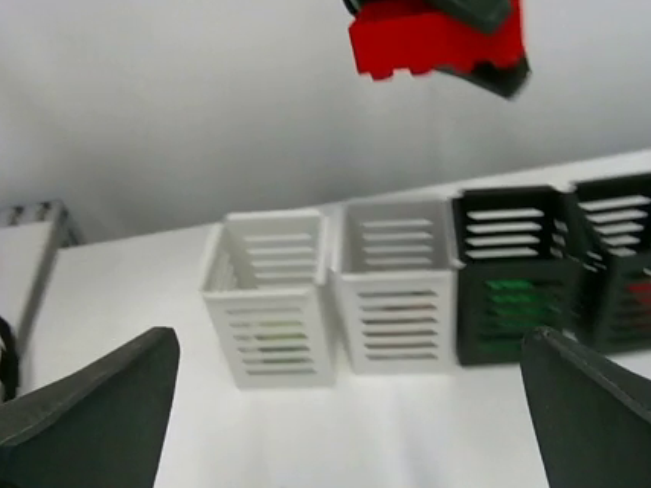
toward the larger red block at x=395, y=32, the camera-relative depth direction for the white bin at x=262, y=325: closer
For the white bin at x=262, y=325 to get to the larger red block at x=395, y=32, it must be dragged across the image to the right.
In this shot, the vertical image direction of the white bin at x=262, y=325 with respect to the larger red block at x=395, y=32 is down.
